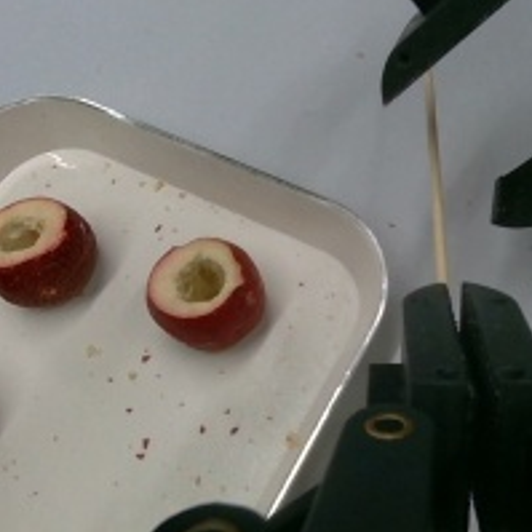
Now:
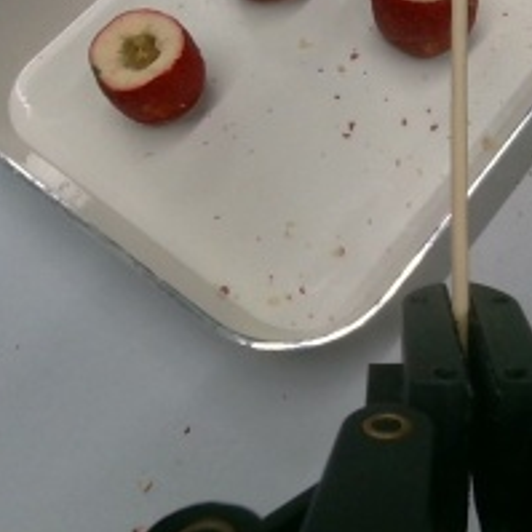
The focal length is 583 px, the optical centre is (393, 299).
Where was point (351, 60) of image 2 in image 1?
[143, 362]
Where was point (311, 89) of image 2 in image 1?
[100, 405]
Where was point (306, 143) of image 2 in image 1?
[96, 472]
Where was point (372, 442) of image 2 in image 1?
on the gripper
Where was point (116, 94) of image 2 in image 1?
out of view
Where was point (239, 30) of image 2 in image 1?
[20, 345]
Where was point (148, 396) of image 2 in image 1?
out of view
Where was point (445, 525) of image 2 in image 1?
on the gripper
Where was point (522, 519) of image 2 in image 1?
on the gripper
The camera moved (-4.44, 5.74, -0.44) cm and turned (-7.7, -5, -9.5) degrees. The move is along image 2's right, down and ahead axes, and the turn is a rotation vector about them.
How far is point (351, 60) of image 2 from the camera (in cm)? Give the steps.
In image 1: (143, 362)
Lens distortion: small
Without the rotation = (143, 362) rotated by (7.7, 5, 9.5) degrees = (201, 246)
Parallax in y = 246 − 60 = 186 px
Pixels from centre = 246 − 299 = -53 px
Depth = (focal length × move down − pixels from centre × move ahead) / parallax = (583 × 5.74 − (-53) × (-0.44)) / 186 = (3346.42 − 23.32) / 186 = 3323.1 / 186 = 17.9 cm
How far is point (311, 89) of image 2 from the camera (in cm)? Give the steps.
In image 1: (100, 405)
Lens distortion: small
Without the rotation = (100, 405) rotated by (7.7, 5, 9.5) degrees = (157, 280)
Parallax in y = 280 − 89 = 191 px
Pixels from centre = 280 − 299 = -19 px
Depth = (focal length × move down − pixels from centre × move ahead) / parallax = (583 × 5.74 − (-19) × (-0.44)) / 191 = (3346.42 − 8.36) / 191 = 3338.06 / 191 = 17.5 cm
